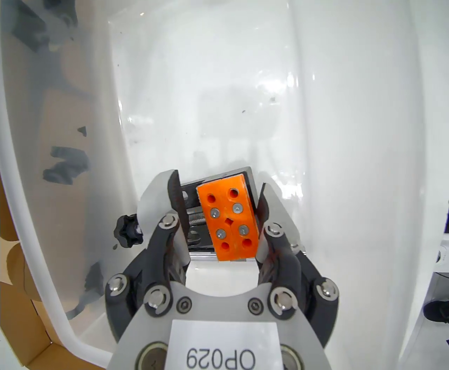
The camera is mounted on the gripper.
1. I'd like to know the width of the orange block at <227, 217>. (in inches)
1.3 in or so.
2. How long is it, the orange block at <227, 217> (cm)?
It's about 5.7 cm long.
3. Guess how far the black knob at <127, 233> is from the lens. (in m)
About 0.141 m.
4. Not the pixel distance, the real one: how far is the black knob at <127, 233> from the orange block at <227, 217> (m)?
Straight line: 0.090 m.
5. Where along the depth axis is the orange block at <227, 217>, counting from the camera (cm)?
Maybe 11.1 cm.
